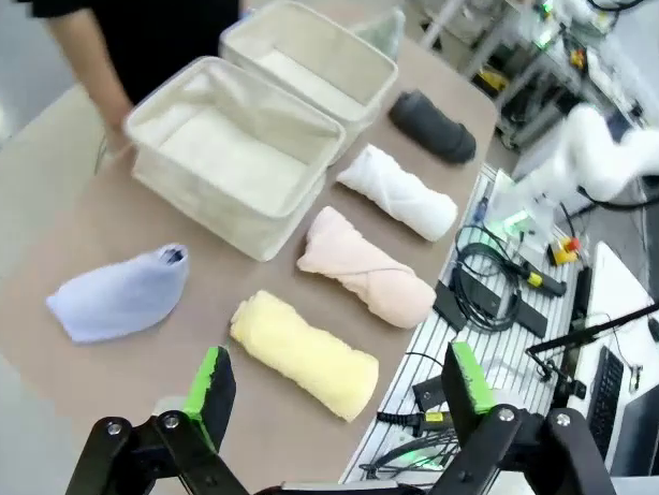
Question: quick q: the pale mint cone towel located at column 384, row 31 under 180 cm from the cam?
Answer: yes

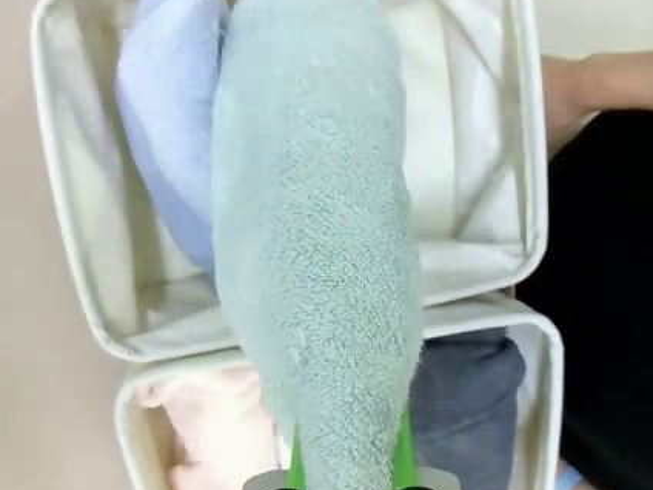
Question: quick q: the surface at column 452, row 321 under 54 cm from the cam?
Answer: yes

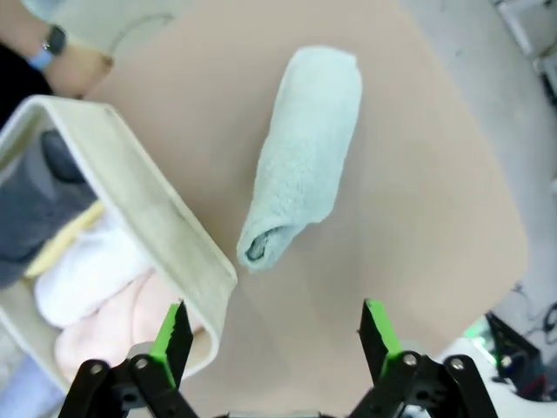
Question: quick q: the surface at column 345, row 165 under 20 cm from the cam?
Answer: no

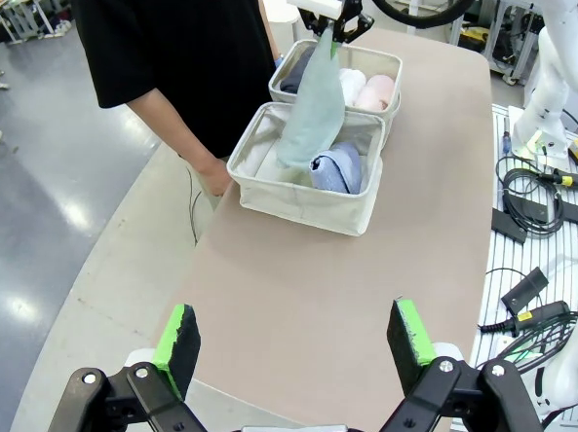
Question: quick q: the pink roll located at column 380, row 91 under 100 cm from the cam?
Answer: yes

